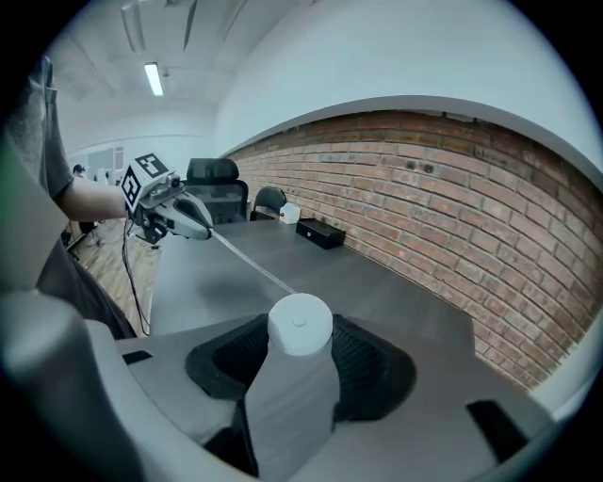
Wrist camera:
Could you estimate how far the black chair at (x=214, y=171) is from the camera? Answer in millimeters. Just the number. 806
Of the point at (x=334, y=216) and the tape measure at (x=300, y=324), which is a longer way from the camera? point at (x=334, y=216)
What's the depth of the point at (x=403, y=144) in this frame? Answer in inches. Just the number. 17.3
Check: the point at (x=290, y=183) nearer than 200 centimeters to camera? yes
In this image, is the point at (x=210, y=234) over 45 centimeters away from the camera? no
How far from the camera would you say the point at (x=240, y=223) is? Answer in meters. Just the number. 0.850
